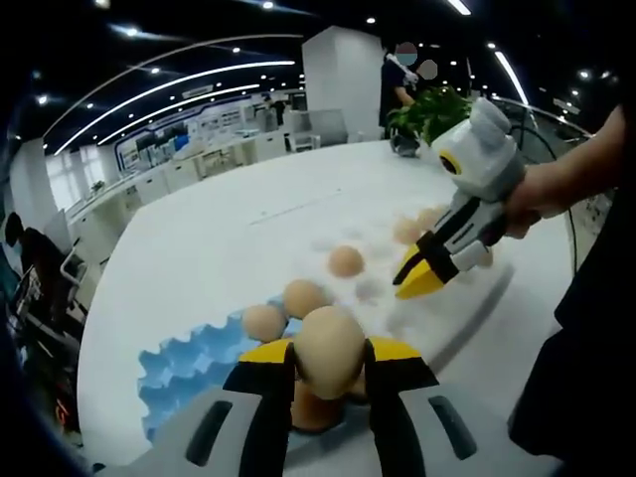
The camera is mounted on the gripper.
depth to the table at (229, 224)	44cm
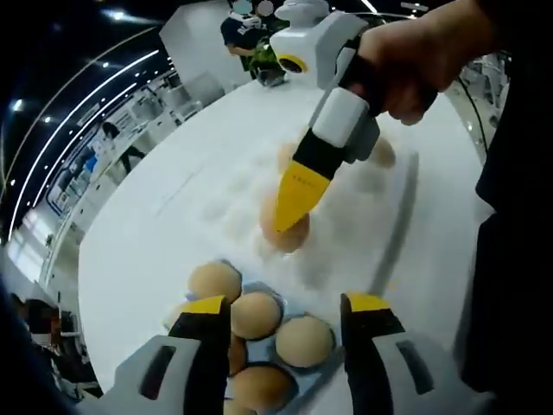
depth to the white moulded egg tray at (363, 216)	16cm
